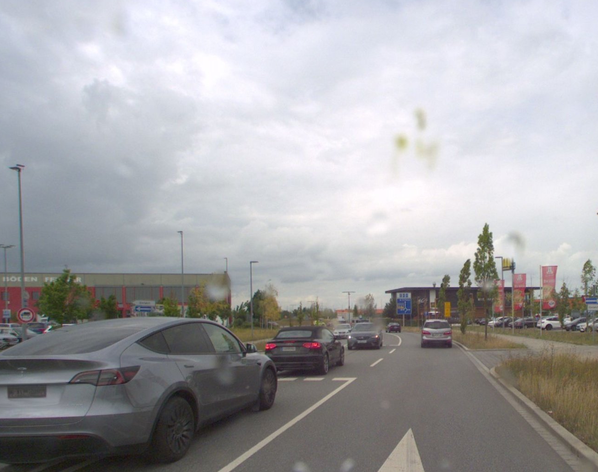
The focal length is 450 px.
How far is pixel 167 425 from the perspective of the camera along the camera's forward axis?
506 centimetres

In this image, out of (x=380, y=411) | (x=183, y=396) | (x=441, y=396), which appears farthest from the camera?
(x=441, y=396)

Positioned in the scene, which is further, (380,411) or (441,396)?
(441,396)

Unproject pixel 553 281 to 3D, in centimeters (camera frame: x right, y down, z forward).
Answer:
(2307, 372, 3695)

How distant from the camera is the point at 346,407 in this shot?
7.63m

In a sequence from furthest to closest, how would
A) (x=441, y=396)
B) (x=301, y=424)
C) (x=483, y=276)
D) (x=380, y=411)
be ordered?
(x=483, y=276), (x=441, y=396), (x=380, y=411), (x=301, y=424)

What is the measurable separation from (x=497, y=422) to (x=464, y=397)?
2.18 meters

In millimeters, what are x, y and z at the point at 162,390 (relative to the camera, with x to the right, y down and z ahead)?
(-1395, 1630, 5008)

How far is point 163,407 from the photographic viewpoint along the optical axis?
4976 millimetres

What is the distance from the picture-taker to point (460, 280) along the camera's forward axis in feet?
117

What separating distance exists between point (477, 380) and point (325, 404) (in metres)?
4.50

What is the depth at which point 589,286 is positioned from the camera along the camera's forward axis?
2826 cm

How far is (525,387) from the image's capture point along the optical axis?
26.0 ft

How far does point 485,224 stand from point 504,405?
20.2m

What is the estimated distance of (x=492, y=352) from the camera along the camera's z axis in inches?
740

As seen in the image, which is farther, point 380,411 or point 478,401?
point 478,401

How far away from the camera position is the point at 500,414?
21.0ft

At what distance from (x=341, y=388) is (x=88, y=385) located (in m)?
6.20

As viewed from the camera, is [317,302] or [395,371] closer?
[395,371]

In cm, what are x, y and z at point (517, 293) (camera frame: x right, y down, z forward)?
(2353, 577, 4461)

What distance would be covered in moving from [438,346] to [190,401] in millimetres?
21948

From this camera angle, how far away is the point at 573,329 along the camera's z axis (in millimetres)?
43202

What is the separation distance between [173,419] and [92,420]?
87cm
